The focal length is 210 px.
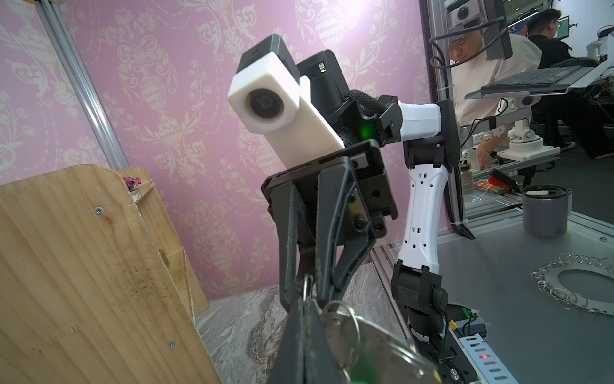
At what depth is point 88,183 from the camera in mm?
270

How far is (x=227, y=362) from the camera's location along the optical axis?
51.5 cm

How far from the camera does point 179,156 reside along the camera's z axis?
0.702m

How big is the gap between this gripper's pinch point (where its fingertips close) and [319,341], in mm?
26

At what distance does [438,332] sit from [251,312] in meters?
0.489

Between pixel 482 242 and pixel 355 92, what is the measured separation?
0.642 metres

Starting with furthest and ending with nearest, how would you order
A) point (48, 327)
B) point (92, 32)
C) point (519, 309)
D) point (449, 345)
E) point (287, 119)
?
1. point (92, 32)
2. point (519, 309)
3. point (449, 345)
4. point (48, 327)
5. point (287, 119)

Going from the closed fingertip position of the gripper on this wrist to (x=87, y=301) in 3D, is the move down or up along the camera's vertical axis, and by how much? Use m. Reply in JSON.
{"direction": "down", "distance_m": 0.086}

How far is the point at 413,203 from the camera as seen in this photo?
426 mm

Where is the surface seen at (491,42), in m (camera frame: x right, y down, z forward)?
(0.348, -0.253, 0.398)

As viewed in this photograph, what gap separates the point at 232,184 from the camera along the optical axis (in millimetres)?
720

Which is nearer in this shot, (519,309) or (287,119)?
(287,119)

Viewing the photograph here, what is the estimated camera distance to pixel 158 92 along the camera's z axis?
65.5 centimetres

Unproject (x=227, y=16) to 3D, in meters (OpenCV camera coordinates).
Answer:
(-0.213, -0.447, 0.598)

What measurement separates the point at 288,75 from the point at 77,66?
865mm

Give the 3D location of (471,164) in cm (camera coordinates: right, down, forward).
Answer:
(81.2, -11.1, 104.8)

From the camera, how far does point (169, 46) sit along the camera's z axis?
2.043 feet

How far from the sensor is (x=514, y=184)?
811mm

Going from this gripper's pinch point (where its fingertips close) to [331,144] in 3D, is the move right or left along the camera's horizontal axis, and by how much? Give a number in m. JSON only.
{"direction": "right", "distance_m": 0.021}

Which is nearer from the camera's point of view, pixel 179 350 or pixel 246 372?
pixel 179 350

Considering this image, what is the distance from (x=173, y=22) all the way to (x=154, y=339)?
2.374 feet

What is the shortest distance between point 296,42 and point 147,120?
0.509 m

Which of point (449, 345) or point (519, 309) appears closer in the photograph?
point (449, 345)

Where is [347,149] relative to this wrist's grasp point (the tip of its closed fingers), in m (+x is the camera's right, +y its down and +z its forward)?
(0.033, -0.078, 0.068)

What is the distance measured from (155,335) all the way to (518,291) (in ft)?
2.293

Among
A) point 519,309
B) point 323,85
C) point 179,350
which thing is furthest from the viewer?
point 519,309

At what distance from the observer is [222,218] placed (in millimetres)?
752
